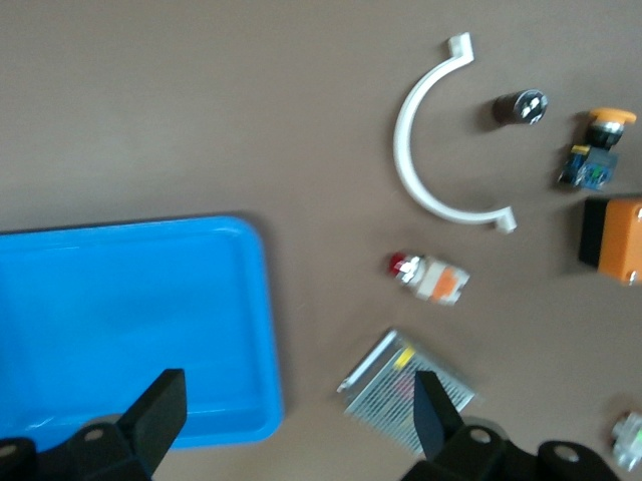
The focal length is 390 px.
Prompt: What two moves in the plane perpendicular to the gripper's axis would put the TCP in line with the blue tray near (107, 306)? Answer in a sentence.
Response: Go 22.7 cm left and 2.7 cm down.

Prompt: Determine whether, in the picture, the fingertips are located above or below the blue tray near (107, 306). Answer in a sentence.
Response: The fingertips appear below the blue tray near (107, 306) in the picture.

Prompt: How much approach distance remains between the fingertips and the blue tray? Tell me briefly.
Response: Around 25.6 cm forward.

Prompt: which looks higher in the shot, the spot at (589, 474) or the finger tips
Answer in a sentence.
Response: In the shot, the finger tips appear higher than the spot at (589, 474).

